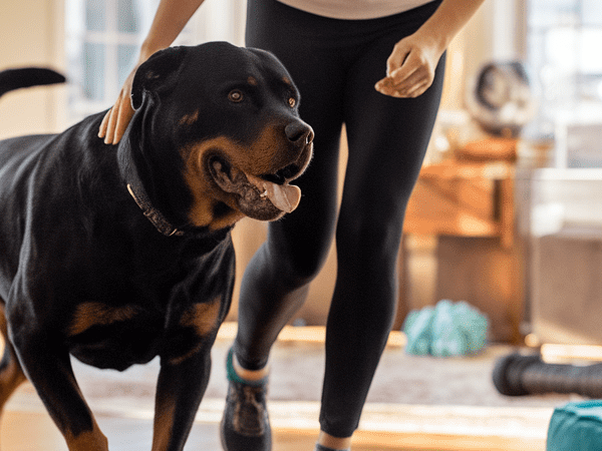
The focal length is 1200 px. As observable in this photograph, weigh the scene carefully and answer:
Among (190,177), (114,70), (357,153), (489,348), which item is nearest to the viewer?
(190,177)

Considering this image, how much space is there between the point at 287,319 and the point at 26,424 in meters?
1.24

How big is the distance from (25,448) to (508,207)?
11.2 feet

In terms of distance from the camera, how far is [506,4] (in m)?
6.31

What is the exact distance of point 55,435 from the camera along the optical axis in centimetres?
291

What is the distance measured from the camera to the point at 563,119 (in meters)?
6.33

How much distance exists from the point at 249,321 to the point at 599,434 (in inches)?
27.3

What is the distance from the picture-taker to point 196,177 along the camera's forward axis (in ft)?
5.06

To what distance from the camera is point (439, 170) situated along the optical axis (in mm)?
5631

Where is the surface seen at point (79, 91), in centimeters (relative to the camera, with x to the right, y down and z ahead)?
(-121, -73, 649)

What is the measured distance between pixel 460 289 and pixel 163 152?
4.44 meters

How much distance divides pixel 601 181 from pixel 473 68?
854 mm

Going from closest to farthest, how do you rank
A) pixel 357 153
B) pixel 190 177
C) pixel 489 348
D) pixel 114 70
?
pixel 190 177 < pixel 357 153 < pixel 489 348 < pixel 114 70

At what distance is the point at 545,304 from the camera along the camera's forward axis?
4976 millimetres

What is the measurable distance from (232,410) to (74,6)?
15.4 feet

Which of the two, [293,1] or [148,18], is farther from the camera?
[148,18]

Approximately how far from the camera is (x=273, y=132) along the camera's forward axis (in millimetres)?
1487

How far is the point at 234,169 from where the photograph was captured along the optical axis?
1519 mm

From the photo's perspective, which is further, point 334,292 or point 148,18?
point 148,18

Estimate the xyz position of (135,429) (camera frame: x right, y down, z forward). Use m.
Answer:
(-0.42, 0.52, 3.04)

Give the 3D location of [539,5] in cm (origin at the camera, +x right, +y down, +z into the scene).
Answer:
(122, -114, 637)

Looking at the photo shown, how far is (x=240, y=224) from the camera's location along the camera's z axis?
5.81 meters

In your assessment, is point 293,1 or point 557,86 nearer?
point 293,1
